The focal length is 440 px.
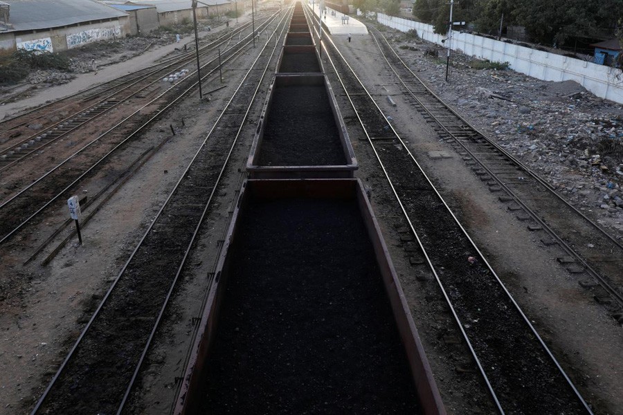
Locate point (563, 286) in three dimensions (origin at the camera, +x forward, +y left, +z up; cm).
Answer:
(841, -482, -151)

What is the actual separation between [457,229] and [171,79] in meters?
21.3

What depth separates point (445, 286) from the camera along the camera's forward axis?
8.38 m

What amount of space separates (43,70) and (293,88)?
754 inches

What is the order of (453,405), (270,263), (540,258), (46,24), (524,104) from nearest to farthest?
(453,405) < (270,263) < (540,258) < (524,104) < (46,24)

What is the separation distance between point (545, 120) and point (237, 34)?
41.9 m

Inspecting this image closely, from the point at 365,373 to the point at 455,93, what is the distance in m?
20.9

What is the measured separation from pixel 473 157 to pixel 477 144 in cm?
157

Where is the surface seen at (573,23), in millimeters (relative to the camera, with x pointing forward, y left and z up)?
(29234, -17385, 12195)

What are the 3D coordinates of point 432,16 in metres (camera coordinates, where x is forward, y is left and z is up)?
(48.44, -13.28, 21.04)

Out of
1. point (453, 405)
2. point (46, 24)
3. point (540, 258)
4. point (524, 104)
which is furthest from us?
point (46, 24)

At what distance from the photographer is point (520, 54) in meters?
27.1

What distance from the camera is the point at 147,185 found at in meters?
12.6

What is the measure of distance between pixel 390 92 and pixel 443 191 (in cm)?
1283

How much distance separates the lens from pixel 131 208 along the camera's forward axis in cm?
1129

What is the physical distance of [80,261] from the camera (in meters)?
9.13

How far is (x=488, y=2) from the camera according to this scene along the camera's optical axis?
36.9m

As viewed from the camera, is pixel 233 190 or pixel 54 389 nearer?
pixel 54 389

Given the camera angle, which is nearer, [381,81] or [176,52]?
[381,81]

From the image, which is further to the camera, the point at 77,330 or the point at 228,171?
the point at 228,171

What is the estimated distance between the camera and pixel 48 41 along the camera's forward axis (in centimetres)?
3173

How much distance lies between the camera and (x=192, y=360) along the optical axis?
4.55m

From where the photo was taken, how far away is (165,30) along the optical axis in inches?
1998
